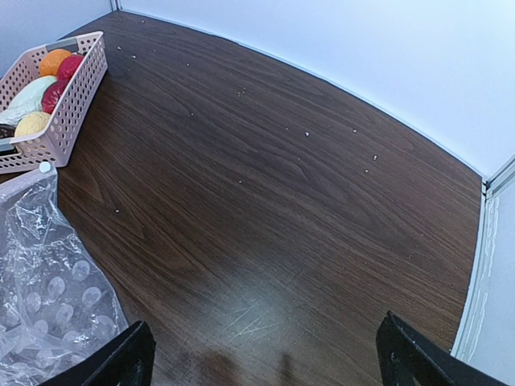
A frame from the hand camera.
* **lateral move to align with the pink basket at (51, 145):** Left by 28.8cm
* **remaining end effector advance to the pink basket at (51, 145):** 22.8cm
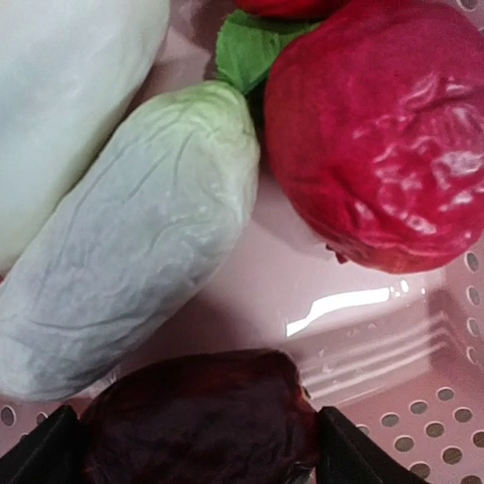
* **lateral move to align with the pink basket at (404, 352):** Right by 9.6cm
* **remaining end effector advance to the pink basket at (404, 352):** 3.9cm
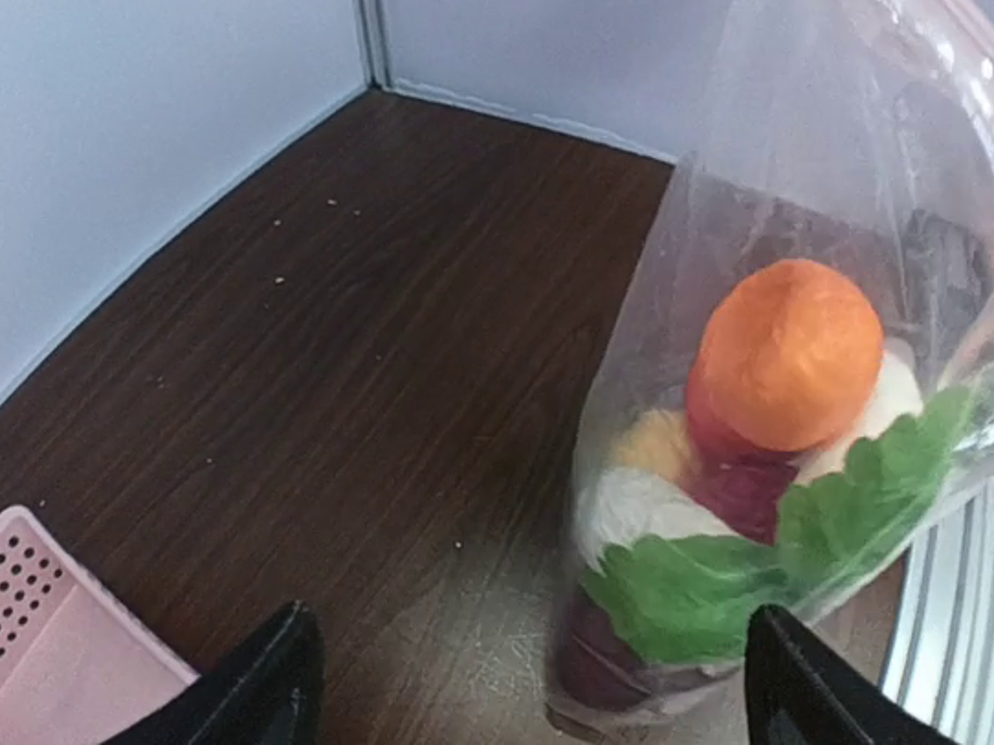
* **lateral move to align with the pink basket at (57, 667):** Left by 30.8cm
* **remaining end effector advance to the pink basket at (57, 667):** 9.5cm
